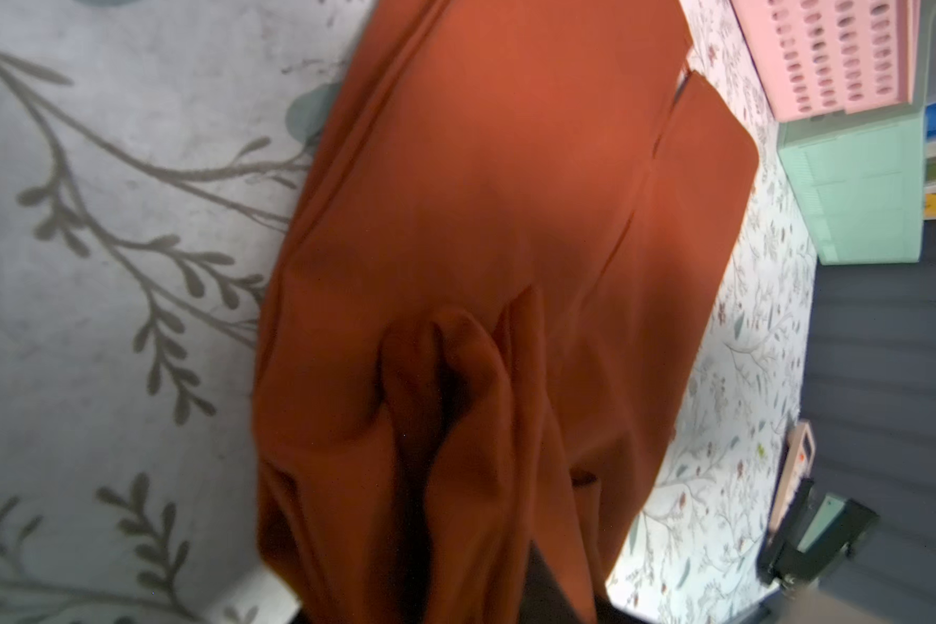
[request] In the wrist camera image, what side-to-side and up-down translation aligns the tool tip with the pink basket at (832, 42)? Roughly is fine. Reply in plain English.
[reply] Along its own axes, the gripper should go toward the pink basket by 12 in to the right and 5 in up.
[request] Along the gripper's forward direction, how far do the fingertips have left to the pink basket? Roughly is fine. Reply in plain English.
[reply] The fingertips would come level with the pink basket after a forward move of 10 in.
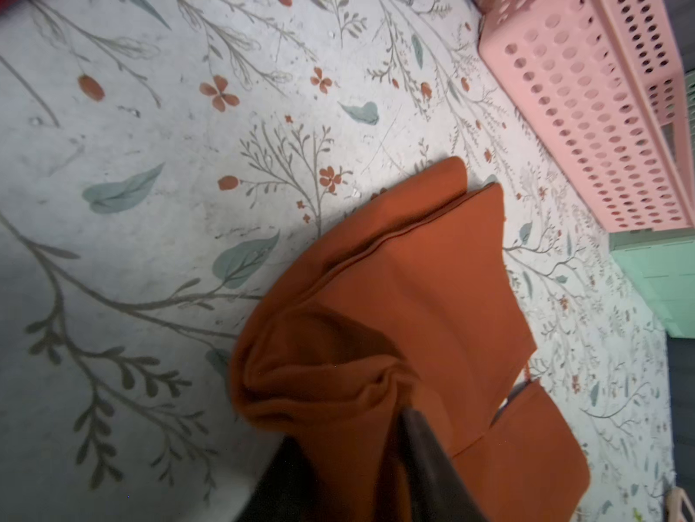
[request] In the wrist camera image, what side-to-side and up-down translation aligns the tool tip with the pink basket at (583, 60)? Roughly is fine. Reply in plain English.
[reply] Along its own axes, the gripper should go toward the pink basket by 7 in to the right and 5 in up.
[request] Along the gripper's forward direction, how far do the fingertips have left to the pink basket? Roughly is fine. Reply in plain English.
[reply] The fingertips would come level with the pink basket after a forward move of 8 in.
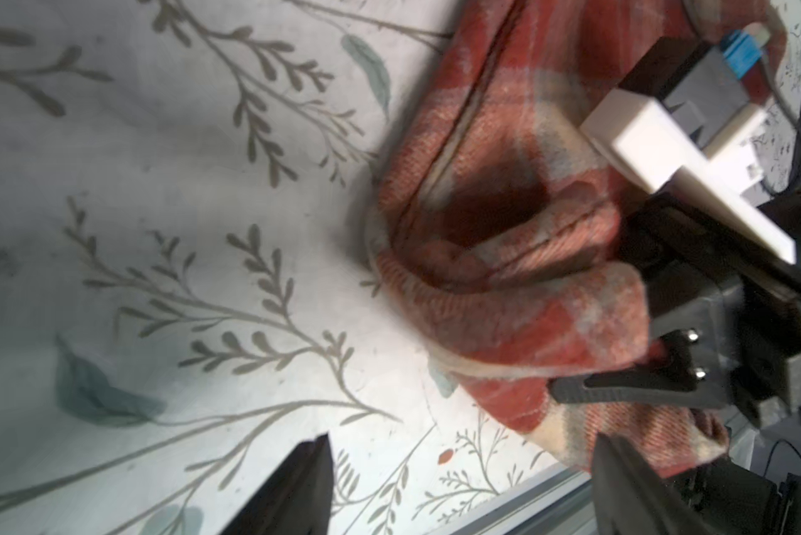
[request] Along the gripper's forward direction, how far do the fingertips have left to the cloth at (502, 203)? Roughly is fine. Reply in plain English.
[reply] The fingertips would come level with the cloth after a forward move of 3 in.
